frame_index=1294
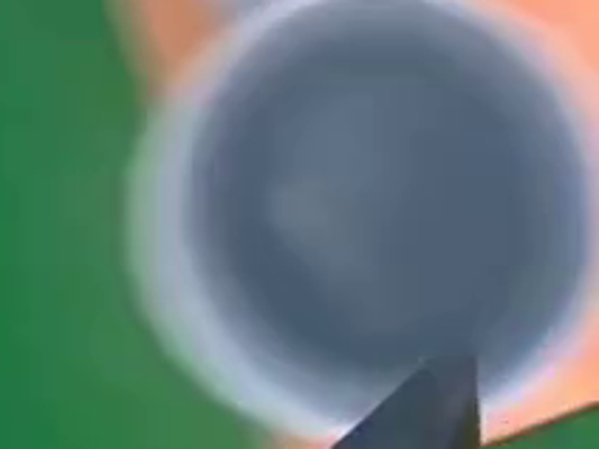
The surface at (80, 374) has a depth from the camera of 31 centimeters.
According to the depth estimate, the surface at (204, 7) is 26 centimeters from the camera.
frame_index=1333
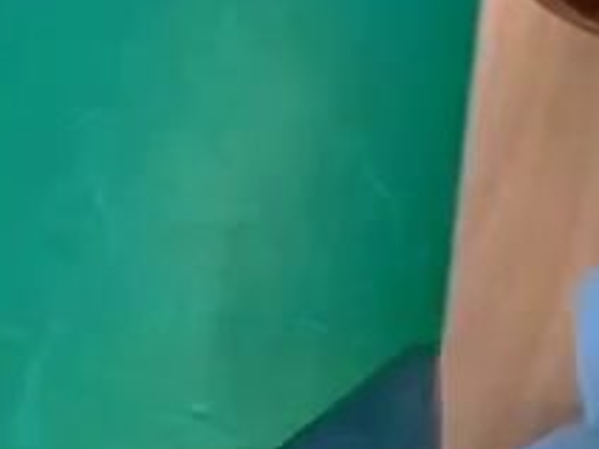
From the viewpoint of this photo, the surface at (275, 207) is 25 centimeters away.
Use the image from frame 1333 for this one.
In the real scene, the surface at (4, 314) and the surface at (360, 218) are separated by 9 centimeters, point to point.
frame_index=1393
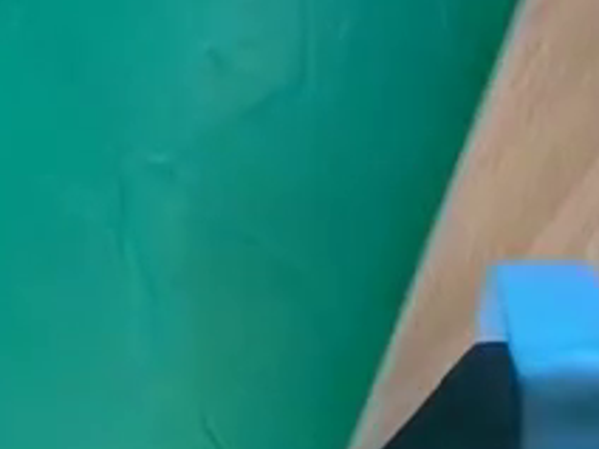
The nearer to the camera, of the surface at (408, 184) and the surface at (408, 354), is the surface at (408, 354).
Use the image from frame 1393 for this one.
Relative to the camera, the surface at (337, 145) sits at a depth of 21 centimeters.
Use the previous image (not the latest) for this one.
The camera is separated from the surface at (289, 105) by 25 centimeters.
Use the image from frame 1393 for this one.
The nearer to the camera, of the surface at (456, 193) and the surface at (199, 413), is the surface at (456, 193).
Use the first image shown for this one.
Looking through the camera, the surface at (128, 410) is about 31 centimeters away.
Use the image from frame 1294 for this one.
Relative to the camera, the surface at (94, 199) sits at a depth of 31 centimeters.
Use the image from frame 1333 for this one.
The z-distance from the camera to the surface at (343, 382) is 25 centimeters.
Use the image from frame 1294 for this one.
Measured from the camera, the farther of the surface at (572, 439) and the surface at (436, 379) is the surface at (572, 439).
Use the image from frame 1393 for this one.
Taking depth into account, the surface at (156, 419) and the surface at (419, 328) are 8 centimeters apart.
